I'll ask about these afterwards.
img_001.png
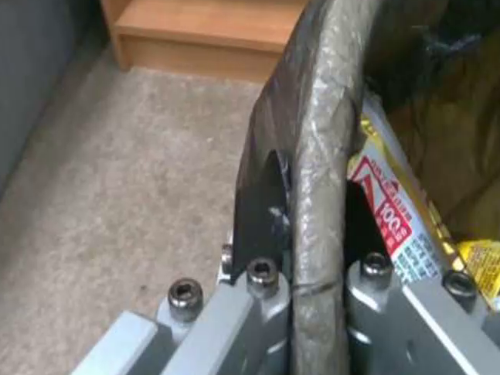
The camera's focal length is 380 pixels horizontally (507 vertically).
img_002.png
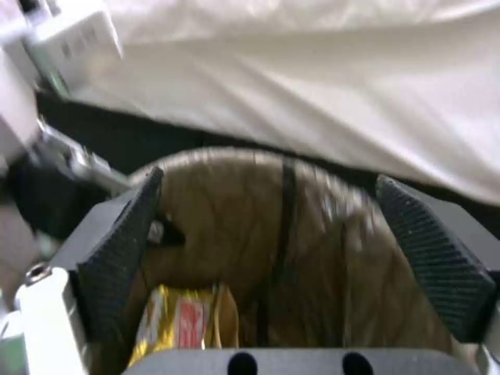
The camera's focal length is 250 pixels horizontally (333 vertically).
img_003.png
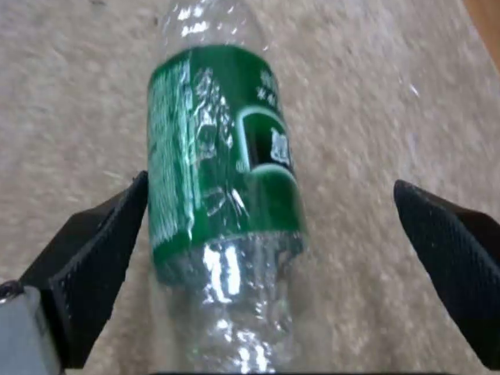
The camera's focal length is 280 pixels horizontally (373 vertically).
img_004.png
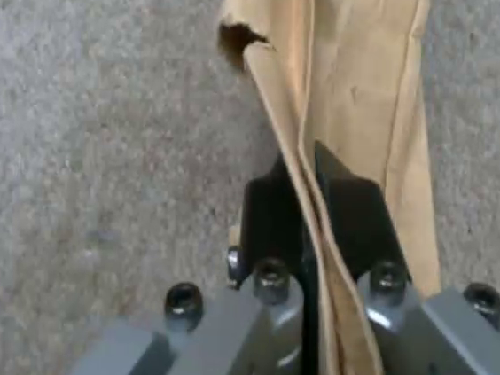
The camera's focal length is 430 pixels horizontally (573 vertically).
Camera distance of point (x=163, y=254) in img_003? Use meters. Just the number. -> 0.098
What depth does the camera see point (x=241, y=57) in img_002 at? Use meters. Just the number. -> 0.278
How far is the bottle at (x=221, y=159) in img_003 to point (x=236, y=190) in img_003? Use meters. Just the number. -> 0.010
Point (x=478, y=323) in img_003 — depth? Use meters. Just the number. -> 0.080
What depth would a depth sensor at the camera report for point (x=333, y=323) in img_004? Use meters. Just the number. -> 0.094
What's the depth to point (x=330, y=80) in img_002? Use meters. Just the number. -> 0.282
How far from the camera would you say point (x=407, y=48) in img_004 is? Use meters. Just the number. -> 0.168
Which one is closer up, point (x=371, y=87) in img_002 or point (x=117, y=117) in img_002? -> point (x=371, y=87) in img_002
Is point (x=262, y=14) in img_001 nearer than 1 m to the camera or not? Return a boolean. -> true
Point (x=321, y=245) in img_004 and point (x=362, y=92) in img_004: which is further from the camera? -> point (x=362, y=92) in img_004
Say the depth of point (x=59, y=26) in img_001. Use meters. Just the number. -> 0.579
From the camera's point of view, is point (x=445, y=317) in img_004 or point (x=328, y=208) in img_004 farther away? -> point (x=328, y=208) in img_004
